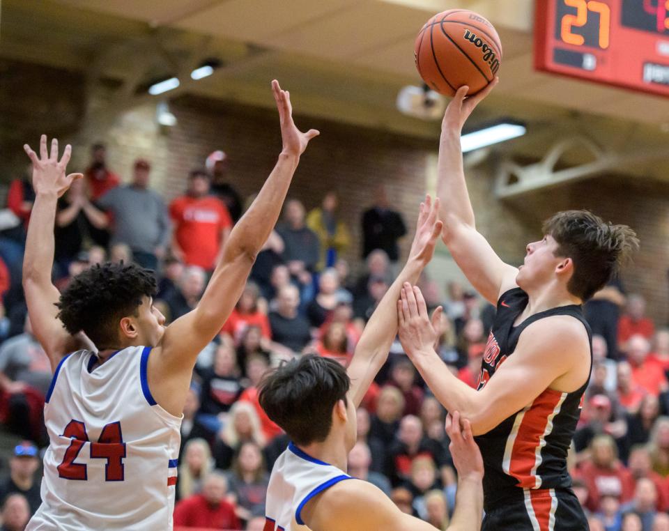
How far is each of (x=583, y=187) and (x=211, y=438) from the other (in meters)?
14.4

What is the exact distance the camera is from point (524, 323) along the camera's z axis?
5.86 m

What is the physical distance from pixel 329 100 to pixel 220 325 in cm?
1778

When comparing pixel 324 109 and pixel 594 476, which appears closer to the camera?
pixel 594 476

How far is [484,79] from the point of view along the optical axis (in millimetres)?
7002

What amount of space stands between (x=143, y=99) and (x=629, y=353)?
6.31 m

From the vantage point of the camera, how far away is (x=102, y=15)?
62.9 feet

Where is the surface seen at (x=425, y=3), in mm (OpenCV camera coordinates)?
(858, -2476, 15939)

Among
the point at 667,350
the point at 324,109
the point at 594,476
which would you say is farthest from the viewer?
the point at 324,109

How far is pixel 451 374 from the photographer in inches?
231

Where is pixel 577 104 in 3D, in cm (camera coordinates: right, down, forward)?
(272, -180, 1893)

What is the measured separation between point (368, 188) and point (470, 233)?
1730 cm

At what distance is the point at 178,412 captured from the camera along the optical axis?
5617 mm

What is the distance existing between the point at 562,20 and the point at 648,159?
10.8 m

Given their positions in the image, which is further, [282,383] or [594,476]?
[594,476]

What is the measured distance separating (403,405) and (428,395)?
713 millimetres

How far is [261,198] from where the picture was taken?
5703 millimetres

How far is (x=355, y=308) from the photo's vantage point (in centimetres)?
1779

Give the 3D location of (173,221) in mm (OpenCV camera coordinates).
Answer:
(-1649, -452, 17262)

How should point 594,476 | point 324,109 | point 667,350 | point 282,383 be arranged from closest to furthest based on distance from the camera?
point 282,383 < point 594,476 < point 667,350 < point 324,109

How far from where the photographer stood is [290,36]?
16895 mm

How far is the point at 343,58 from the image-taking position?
17.7 m
